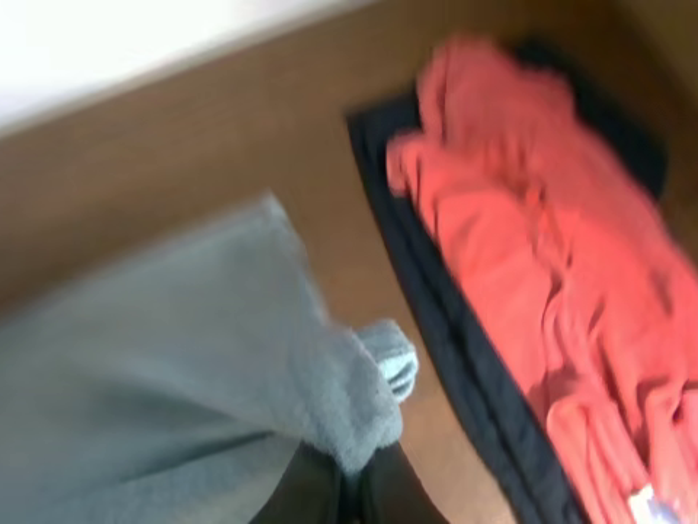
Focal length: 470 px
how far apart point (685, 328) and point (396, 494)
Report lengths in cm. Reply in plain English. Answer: Straight-line distance, point (685, 328) to point (396, 494): 45.5cm.
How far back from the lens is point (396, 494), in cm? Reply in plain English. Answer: From the viewpoint of this photo, point (396, 494) is 6.0cm away.
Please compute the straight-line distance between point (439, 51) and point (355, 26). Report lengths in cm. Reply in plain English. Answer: The straight-line distance between point (439, 51) and point (355, 26) is 11.4cm.
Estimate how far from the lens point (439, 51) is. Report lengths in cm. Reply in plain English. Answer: The photo places point (439, 51) at a depth of 57.6cm.
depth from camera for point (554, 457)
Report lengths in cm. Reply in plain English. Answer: The distance from the camera to point (554, 457) comes out to 39.6cm.
